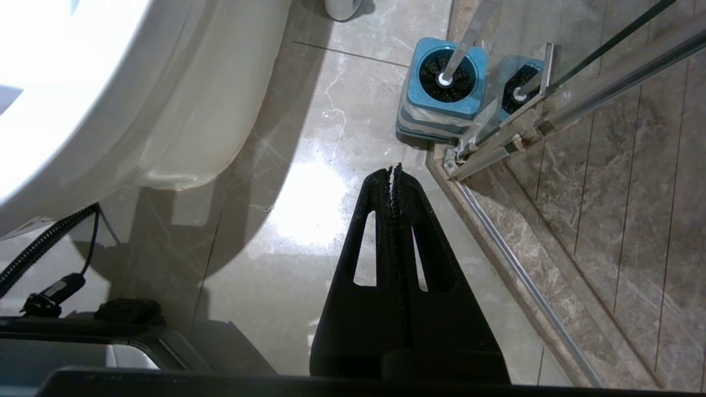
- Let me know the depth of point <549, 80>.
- 301 millimetres, roughly.
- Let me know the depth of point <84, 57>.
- 225 millimetres, roughly.
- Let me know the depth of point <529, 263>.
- 531 millimetres, roughly.
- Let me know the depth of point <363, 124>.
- 590 millimetres, roughly.
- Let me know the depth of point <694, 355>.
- 529 millimetres, roughly.
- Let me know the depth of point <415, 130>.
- 544 millimetres, roughly.
